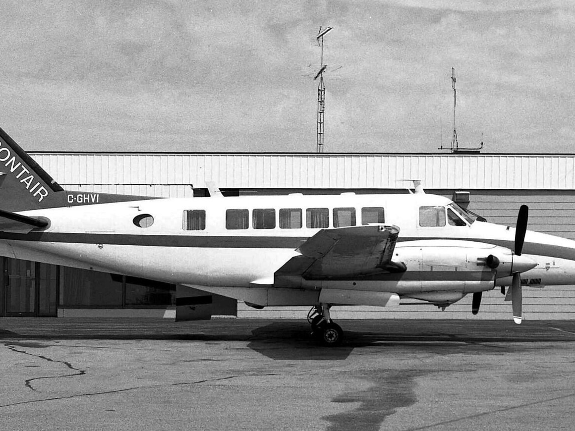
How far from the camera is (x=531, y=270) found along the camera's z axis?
52.5 ft

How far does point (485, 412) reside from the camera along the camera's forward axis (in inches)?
340

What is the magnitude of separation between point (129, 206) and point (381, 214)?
5.71 metres

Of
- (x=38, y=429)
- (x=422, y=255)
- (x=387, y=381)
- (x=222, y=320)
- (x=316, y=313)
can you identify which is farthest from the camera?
(x=222, y=320)

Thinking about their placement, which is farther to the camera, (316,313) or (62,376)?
(316,313)

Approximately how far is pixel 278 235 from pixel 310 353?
2996 mm

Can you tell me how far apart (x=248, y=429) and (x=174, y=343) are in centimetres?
889

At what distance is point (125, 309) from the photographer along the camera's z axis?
2642 centimetres

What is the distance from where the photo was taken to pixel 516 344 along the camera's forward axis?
53.6ft

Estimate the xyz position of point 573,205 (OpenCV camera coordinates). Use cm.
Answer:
(1023, -36, 2645)

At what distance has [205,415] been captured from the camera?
844 cm

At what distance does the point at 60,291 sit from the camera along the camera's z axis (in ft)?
86.8

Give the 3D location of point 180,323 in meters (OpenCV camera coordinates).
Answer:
(-3.37, 3.40, 22.91)

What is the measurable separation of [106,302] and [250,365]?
1514 centimetres

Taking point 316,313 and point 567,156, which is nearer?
point 316,313

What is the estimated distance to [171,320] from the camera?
25.1 metres

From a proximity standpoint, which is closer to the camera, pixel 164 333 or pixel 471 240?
pixel 471 240

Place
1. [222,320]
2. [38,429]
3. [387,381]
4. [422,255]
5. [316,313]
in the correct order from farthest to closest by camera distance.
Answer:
[222,320]
[316,313]
[422,255]
[387,381]
[38,429]

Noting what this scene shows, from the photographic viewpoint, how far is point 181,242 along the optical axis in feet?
53.9

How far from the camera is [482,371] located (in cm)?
1201

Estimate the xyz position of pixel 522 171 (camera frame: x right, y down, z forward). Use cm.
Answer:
(843, -157, 2648)

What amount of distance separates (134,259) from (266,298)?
3128mm

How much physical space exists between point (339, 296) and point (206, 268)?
3078 mm
